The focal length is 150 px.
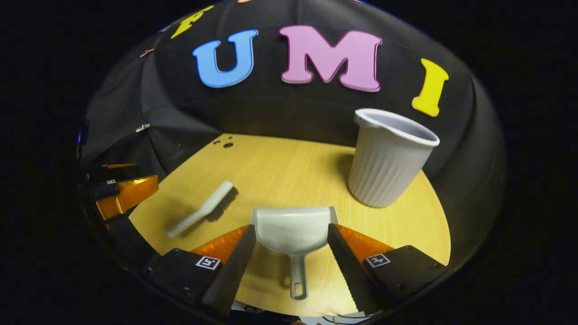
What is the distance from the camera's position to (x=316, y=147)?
2.104 ft

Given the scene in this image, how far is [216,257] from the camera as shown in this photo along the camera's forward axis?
7.3 centimetres

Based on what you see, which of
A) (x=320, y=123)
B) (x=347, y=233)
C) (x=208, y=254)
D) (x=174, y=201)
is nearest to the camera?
(x=208, y=254)

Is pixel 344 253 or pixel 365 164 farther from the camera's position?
pixel 365 164

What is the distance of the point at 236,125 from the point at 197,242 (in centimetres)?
59.9

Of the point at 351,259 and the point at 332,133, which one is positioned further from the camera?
the point at 332,133

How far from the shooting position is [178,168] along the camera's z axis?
20.42 inches

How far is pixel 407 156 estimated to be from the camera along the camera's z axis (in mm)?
214

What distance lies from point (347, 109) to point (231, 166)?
505 millimetres

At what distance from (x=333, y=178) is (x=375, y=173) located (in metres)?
0.186

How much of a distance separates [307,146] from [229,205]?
436 mm

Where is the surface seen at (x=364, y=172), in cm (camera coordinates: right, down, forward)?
(18.2, 1.8, 32.1)

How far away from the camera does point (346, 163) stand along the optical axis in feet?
1.761

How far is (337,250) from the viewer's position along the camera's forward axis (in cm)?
10.2

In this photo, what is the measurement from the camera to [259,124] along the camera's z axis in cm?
63.0

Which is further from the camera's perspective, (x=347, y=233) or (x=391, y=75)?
(x=391, y=75)

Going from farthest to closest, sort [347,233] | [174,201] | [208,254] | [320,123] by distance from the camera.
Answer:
[320,123] → [174,201] → [347,233] → [208,254]

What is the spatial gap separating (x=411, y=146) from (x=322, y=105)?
0.380 meters

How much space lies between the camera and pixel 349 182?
404mm

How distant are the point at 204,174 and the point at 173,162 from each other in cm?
48.0

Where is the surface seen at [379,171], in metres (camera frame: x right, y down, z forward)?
(0.201, 0.013, 0.280)

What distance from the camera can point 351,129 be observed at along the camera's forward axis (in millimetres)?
544

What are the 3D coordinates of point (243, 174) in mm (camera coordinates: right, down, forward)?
(-164, 35, 489)
